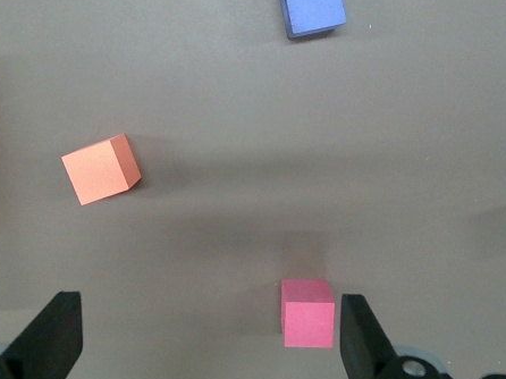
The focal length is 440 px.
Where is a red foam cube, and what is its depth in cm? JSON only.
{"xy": [309, 312], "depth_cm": 51.7}
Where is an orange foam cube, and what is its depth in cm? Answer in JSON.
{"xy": [100, 170], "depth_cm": 49.2}
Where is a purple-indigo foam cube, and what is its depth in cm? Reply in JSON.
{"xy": [313, 3], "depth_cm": 46.3}
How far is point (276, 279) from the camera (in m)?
0.575
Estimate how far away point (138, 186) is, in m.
0.558
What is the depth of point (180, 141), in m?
0.548
